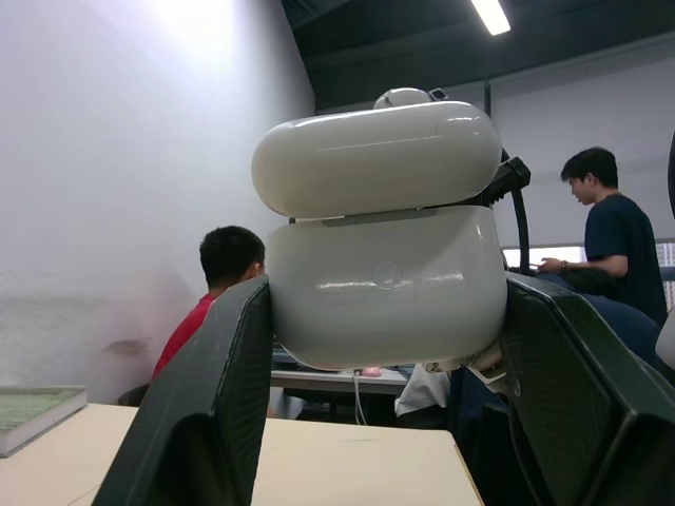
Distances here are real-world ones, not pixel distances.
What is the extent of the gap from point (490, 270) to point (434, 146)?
0.029 m

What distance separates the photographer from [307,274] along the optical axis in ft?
0.301

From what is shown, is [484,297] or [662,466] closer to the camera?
[662,466]

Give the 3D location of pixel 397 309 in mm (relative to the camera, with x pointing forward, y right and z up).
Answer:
(88, 13, -11)

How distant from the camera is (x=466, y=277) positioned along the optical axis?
0.286 ft

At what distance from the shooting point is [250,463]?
2.76 inches

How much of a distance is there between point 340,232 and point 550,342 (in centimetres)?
4.7

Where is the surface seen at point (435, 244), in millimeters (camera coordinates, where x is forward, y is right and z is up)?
(90, 22, 3)

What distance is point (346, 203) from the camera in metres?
0.089

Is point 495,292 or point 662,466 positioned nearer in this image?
point 662,466

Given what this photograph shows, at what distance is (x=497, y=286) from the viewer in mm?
88

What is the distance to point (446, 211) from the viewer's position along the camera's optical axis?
0.092 meters

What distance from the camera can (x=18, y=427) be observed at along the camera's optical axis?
0.607 m

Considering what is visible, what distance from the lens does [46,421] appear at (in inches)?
27.15

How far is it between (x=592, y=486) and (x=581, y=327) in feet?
0.080

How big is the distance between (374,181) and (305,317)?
3.2 cm

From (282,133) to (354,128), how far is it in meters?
0.015

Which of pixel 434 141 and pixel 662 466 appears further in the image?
pixel 434 141

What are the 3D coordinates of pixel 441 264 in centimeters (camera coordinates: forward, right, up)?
(8.9, 2.3, -0.2)

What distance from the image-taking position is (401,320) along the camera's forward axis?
0.088m
